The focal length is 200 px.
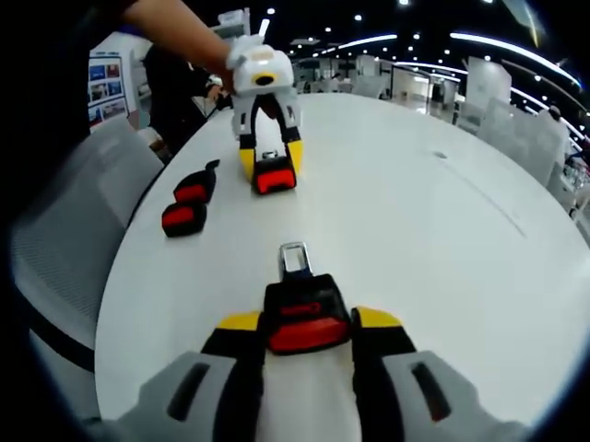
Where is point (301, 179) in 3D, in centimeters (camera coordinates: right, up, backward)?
(0.0, 6.4, -26.2)

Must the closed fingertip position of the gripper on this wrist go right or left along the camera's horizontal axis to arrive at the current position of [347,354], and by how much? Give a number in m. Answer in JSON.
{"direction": "right", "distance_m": 0.025}

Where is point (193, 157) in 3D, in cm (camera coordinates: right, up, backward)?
(-25.7, 16.1, -38.9)

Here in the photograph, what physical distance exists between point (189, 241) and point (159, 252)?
0.140 ft

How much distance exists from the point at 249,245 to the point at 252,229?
0.071ft

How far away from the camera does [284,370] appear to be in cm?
9.7

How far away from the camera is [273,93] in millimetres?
219

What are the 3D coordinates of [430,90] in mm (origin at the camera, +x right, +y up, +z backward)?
(3669, 3871, -3627)

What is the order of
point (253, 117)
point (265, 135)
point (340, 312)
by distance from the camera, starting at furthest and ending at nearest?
point (265, 135) > point (253, 117) > point (340, 312)

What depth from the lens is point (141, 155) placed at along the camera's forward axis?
12.18 inches

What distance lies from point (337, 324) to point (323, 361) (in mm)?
32

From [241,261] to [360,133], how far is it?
1.345 feet

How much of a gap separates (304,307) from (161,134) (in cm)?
137.2

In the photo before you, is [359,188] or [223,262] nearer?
[223,262]

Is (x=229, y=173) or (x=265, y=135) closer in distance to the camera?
(x=229, y=173)

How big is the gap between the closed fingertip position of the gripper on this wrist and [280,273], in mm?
42

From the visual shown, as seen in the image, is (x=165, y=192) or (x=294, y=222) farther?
(x=165, y=192)

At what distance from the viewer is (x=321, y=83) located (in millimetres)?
4199

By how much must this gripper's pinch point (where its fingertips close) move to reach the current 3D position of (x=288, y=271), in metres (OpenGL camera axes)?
(-0.015, 0.026, -0.025)

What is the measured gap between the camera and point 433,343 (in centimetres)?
9.5

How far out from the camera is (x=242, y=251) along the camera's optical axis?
0.172 m

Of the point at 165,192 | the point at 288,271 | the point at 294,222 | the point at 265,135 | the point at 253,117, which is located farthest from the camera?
the point at 265,135

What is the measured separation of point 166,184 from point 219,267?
0.852 ft

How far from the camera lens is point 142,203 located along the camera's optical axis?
26.3 cm

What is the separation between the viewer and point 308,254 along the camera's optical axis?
0.546ft

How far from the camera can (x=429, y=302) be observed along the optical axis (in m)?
0.120

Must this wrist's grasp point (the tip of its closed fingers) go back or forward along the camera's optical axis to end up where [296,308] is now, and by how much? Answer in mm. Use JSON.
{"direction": "back", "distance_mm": 22}
